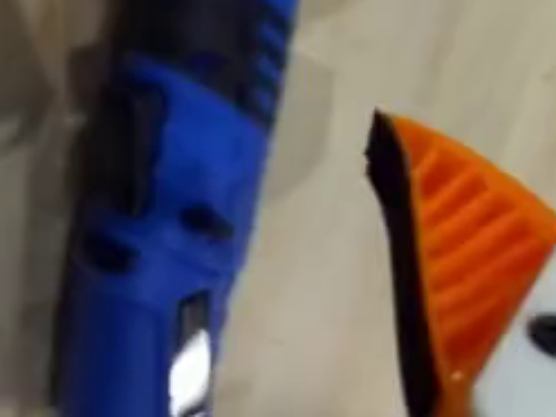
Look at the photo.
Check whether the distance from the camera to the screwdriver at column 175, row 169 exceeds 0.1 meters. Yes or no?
Yes.
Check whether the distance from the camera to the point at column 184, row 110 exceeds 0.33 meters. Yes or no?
No.
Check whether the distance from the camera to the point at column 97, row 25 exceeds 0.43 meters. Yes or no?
No.
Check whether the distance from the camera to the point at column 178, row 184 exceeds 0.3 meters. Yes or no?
No.
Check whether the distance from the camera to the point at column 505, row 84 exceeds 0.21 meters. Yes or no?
Yes.
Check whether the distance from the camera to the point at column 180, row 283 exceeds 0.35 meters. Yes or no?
No.
